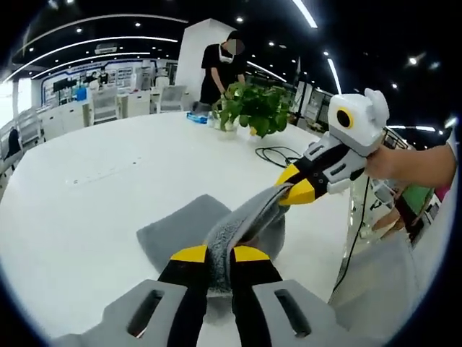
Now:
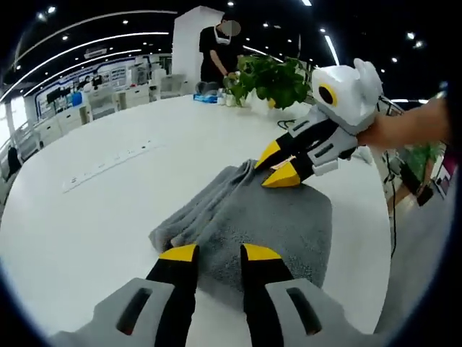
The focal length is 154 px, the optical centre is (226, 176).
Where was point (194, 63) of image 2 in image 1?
[198, 75]
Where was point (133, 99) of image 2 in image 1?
[134, 104]
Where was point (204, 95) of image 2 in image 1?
[196, 114]
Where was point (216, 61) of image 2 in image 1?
[215, 79]
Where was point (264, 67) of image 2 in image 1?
[250, 96]
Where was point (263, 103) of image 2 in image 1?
[245, 130]
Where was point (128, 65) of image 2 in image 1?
[135, 66]
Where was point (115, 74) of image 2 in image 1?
[121, 74]
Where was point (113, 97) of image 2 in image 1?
[116, 100]
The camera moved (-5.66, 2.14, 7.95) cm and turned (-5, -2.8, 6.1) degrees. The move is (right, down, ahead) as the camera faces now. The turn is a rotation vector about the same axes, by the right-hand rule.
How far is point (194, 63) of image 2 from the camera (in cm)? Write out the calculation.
Same point in image 1: (198, 75)
Lens distortion: too large to triangulate
Depth ≈ 231.5 cm
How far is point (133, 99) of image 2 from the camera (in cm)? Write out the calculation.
Same point in image 1: (134, 104)
Lens distortion: too large to triangulate
Depth ≈ 185.6 cm
